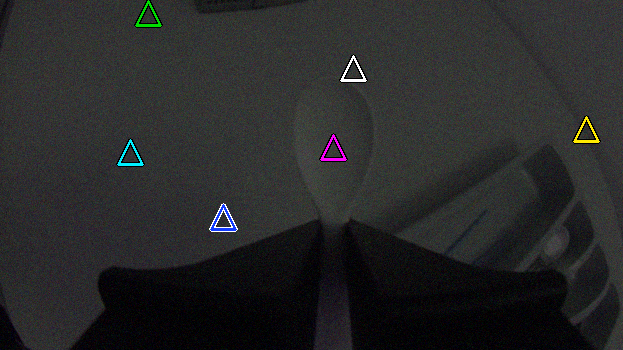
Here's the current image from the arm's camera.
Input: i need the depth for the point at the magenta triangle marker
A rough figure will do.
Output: It's about 10 cm away.
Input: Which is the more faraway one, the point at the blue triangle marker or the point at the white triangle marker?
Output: The point at the white triangle marker, it's more distant.
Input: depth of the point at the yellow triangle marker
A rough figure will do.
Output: Maybe 48 cm.
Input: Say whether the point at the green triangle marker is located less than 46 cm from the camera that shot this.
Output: Yep.
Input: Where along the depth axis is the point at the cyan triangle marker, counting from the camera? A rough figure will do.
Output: About 23 cm.
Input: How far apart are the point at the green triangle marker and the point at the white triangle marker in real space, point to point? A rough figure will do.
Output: I get 24 cm.
